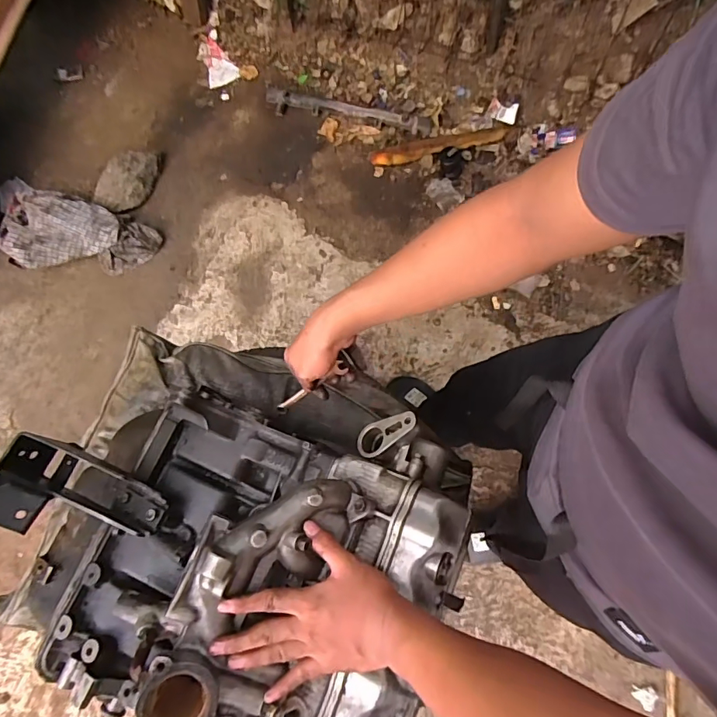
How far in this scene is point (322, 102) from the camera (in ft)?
4.920

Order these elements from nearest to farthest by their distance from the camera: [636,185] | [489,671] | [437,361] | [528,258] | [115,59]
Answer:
[636,185], [489,671], [528,258], [437,361], [115,59]

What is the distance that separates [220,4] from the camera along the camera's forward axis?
1.669 meters

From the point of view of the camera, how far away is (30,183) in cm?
152.9

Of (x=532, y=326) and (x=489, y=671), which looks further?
(x=532, y=326)

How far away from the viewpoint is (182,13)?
5.562 ft

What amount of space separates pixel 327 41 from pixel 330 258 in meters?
0.742

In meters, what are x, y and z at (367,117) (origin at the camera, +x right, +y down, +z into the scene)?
(0.028, -0.765, 1.484)

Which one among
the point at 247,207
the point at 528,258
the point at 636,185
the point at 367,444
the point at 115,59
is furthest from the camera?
the point at 115,59

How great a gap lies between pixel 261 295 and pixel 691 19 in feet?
4.540

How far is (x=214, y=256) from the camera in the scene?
1.443m

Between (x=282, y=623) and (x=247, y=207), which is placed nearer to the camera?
(x=282, y=623)

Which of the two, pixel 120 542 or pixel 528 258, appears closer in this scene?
pixel 528 258

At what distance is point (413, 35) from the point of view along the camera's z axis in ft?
4.817

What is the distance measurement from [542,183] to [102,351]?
1355 millimetres

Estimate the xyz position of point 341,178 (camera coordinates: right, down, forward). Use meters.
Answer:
(-0.056, -0.575, 1.490)

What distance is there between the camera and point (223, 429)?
0.574 m

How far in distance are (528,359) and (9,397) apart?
54.61 inches

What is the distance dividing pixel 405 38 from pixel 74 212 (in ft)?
3.717

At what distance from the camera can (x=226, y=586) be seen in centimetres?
40.9

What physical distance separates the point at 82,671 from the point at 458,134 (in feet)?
5.070

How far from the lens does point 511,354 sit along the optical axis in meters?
0.742

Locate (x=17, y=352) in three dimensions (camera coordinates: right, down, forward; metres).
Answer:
(-0.979, -0.017, 1.343)
